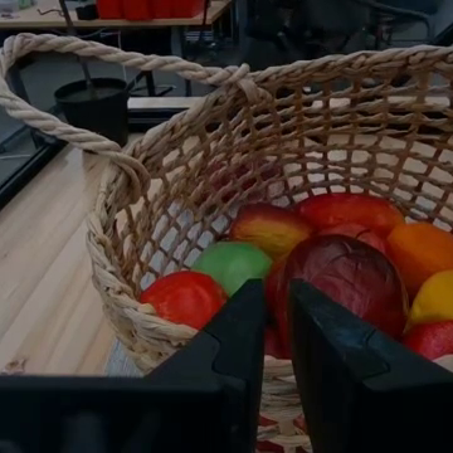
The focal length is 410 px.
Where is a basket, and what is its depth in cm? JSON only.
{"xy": [438, 127], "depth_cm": 32.2}
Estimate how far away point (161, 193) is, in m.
0.30
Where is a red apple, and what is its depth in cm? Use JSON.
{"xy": [441, 339], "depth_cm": 23.1}
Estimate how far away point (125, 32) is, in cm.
247.2
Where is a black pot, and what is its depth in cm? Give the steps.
Position in the image: (95, 113)
Opposite edges: (62, 111), (127, 111)
Span in the image = 127 − 62 = 65 px
Real span ≈ 10.3 cm
Distance from the camera = focal length × real span ÷ span in the image = 410 × 10.3 ÷ 65 = 65.0 cm
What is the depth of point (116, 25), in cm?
232.2
